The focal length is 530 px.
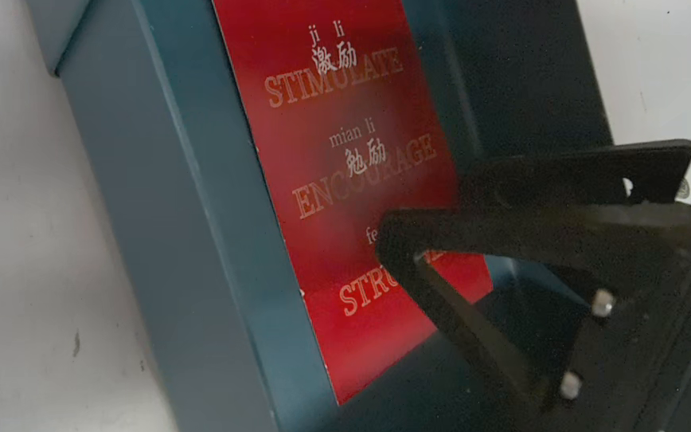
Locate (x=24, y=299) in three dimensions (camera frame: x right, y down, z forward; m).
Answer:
(-0.087, 0.021, 0.134)

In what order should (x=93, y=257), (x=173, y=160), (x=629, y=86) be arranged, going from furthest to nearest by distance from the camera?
1. (x=629, y=86)
2. (x=93, y=257)
3. (x=173, y=160)

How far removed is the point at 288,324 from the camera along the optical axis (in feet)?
0.62

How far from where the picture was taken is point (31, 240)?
13.6 centimetres

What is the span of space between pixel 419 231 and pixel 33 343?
0.374ft

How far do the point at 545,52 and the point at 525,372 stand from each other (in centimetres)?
13.7

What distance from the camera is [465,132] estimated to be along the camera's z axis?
26.4cm

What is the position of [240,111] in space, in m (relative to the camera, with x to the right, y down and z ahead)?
(-0.037, -0.034, 0.181)

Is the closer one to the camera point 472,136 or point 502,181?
point 502,181

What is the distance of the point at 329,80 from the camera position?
0.683 ft

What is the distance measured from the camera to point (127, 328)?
15.4 cm

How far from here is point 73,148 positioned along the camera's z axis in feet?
0.48

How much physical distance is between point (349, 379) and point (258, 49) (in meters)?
0.12

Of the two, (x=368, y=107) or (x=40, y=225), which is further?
(x=368, y=107)

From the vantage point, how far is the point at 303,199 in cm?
19.5

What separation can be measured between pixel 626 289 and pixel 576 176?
96 mm

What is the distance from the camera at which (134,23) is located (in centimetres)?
9.7

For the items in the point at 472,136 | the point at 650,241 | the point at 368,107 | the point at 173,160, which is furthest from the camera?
the point at 472,136

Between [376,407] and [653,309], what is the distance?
0.11 metres

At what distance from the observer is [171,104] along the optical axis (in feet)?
0.33

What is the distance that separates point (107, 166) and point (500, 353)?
0.380 ft

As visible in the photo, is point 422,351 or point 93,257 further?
point 422,351

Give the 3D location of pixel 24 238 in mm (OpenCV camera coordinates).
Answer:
(-88, 6, 135)
